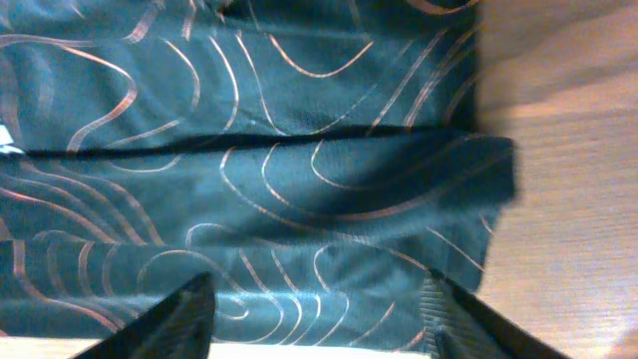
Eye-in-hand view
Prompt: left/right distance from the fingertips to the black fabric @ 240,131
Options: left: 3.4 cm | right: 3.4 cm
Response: left: 3.4 cm

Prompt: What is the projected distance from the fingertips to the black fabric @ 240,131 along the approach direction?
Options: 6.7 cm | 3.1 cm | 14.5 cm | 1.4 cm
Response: 6.7 cm

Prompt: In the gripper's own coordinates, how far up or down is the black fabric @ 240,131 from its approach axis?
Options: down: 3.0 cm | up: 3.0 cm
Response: up: 3.0 cm

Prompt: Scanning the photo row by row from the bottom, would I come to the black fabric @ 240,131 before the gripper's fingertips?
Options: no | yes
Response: no

